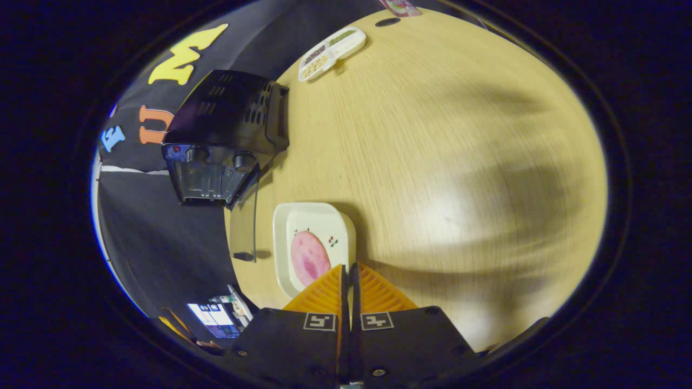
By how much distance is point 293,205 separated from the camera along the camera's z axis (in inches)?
8.03

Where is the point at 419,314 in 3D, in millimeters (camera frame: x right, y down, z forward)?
(36, 66, 63)

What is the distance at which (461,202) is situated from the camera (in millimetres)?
104

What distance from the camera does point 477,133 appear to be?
9.3 cm

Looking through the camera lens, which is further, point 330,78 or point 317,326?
point 330,78

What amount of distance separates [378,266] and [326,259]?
5.6 cm

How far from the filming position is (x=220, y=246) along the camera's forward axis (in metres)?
0.995

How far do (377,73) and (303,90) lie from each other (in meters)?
0.171

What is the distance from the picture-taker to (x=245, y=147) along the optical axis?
204mm

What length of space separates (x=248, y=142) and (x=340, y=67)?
7.51 inches

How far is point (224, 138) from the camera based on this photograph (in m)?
0.177

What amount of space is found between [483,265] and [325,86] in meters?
0.311

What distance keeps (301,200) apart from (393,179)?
135 millimetres

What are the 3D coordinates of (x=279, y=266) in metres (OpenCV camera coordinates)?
(-0.100, 0.113, 0.223)

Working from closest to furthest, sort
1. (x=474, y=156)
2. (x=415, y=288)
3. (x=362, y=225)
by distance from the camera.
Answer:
1. (x=474, y=156)
2. (x=415, y=288)
3. (x=362, y=225)

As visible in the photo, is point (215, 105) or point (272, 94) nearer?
point (215, 105)

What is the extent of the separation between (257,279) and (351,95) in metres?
0.518

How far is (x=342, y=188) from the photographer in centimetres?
18.1

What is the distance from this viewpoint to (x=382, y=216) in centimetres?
14.8

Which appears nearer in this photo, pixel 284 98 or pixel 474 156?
pixel 474 156

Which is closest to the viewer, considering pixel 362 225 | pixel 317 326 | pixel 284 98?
pixel 317 326

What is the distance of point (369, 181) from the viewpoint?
0.159 m

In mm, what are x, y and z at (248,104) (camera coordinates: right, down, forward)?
(-164, -179, 214)
